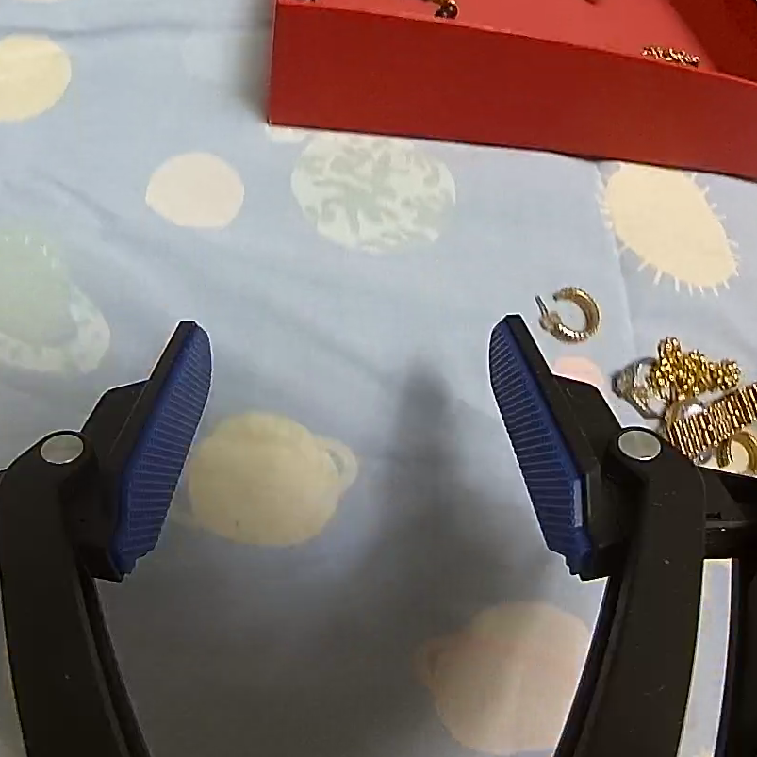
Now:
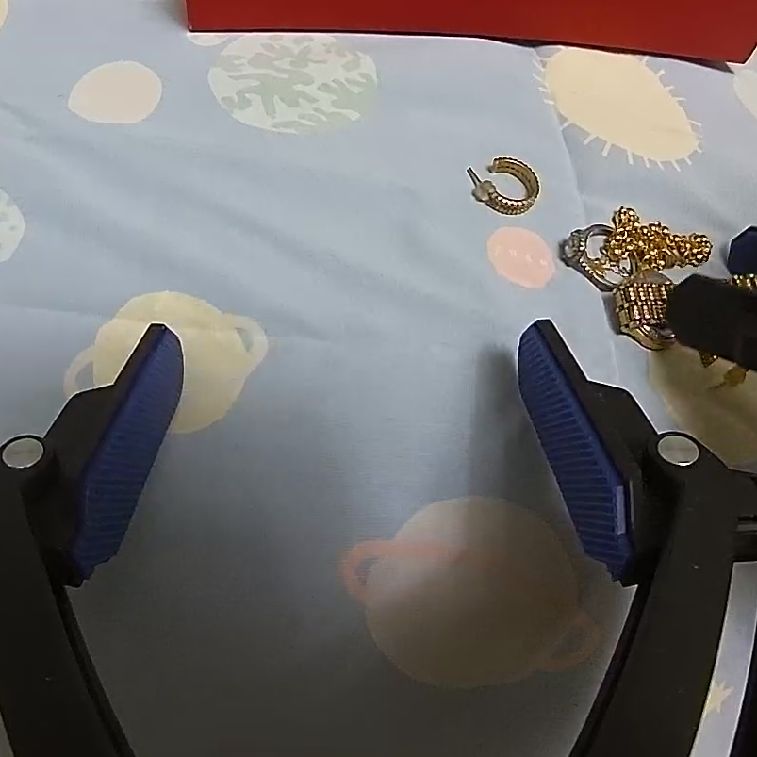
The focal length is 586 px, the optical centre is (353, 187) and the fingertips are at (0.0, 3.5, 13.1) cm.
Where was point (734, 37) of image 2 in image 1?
out of view
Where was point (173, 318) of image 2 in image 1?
[268, 438]
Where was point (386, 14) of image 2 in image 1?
[462, 124]
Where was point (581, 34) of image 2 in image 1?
[639, 151]
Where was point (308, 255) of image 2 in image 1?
[393, 381]
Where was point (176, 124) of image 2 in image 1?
[260, 233]
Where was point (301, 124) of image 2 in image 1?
[383, 243]
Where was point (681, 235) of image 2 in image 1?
[714, 362]
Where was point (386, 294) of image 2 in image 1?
[461, 421]
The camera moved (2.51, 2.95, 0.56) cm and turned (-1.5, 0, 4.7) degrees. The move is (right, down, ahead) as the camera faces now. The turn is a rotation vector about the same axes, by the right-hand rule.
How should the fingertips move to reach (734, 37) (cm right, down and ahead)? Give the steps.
Match in image 1: out of view, so can't triangulate
Depth by eye ≈ 20.8 cm
Right of the camera ≈ 16.5 cm
Down from the camera ≈ -6.5 cm
From the fingertips = (right, down, depth) − fingertips = (16.5, -6.5, 20.8) − (0.0, 3.5, 13.1) = (16.5, -10.0, 7.7) cm
Is that point where the fingertips would close? no
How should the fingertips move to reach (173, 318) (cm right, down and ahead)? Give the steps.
Match in image 1: (268, 438)
Lens distortion: significant, but it mostly cancels in the depth
With the camera's turn undone = (268, 438) rotated by (1.5, 0, -4.7) degrees = (289, 426)
Parallax in x = 289 − 173 = 116 px
Pixels from centre = 289 − 353 = -64 px
Depth = (focal length × move right − pixels from centre × move ahead) ÷ parallax = (586 × 2.51 − (-64) × 0.56) ÷ 116 = (1470.86 − (-35.84)) ÷ 116 = 1506.7 ÷ 116 = 13.0 cm
Right of the camera ≈ -4.2 cm
Down from the camera ≈ 3.0 cm
From the fingertips = (right, down, depth) − fingertips = (-4.2, 3.0, 13.0) − (0.0, 3.5, 13.1) = (-4.2, -0.5, -0.1) cm
Is that point where the fingertips would close? maybe
